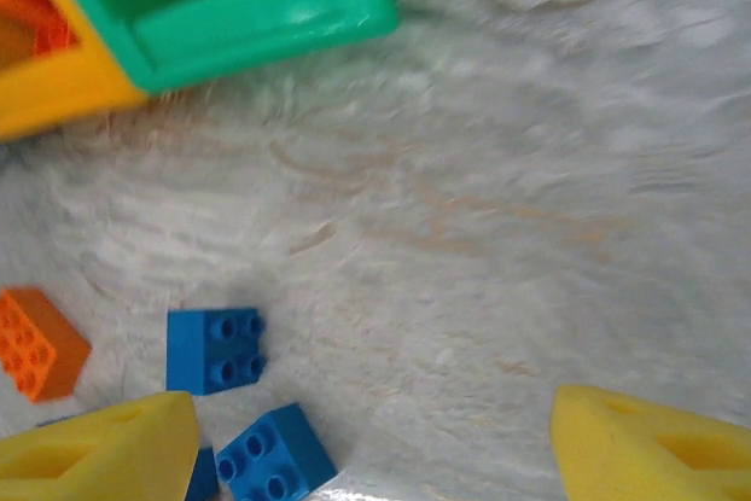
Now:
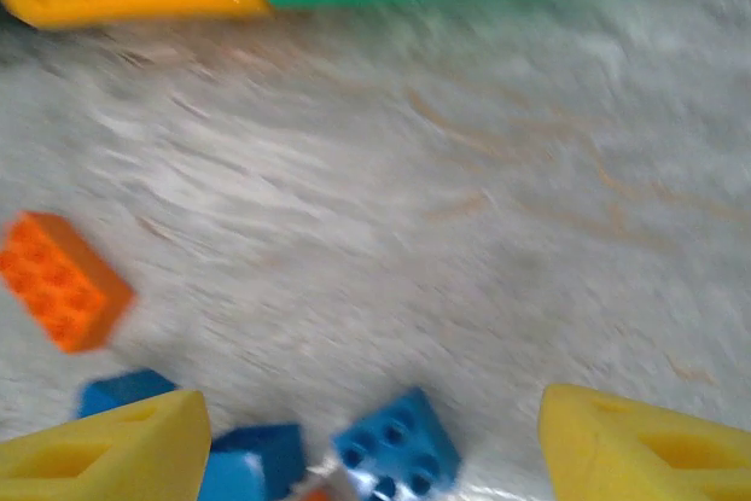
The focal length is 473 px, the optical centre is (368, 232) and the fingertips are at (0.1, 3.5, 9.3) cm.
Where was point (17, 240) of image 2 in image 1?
out of view
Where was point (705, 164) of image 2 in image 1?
[503, 170]
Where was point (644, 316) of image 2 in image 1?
[469, 318]
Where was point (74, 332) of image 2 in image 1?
[35, 385]
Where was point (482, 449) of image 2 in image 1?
[352, 457]
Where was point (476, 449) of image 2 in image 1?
[347, 458]
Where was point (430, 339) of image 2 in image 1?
[301, 359]
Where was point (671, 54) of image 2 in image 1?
[467, 78]
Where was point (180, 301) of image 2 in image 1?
[121, 348]
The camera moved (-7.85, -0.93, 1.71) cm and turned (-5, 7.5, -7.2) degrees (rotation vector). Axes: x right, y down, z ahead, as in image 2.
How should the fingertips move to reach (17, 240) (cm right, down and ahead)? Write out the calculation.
In image 1: out of view, so can't triangulate
Estimated depth ≈ 21.0 cm
Right of the camera ≈ -15.8 cm
Down from the camera ≈ 0.4 cm
Offset = (right, down, depth) - fingertips = (-15.8, 0.4, 21.0) - (0.1, 3.5, 9.3) = (-15.9, -3.1, 11.7) cm
Between the fingers? no
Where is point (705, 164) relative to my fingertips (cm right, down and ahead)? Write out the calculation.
In image 1: (503, 170)
Lens distortion: small
Without the rotation = (503, 170) rotated by (5, -7.5, 7.2) degrees = (449, 143)
Shift in x = 449 - 705 = -256 px
Pixels from centre = 449 - 368 = 81 px
Depth = (focal length * move right - pixels from centre * move ahead) / shift = (473 * (-7.85) - 81 * 1.71) / (-256) = (-3713.05 - 138.51) / (-256) = -3851.56 / (-256) = 15.0 cm
Right of the camera = (x - centre x) * depth / focal length = (705 - 368) * 15.0 / 473 = 10.7 cm
Down from the camera = (y - centre y) * depth / focal length = (164 - 232) * 15.0 / 473 = -2.2 cm
Offset = (right, down, depth) - fingertips = (10.7, -2.2, 15.0) - (0.1, 3.5, 9.3) = (10.6, -5.7, 5.7) cm
Between the fingers? no
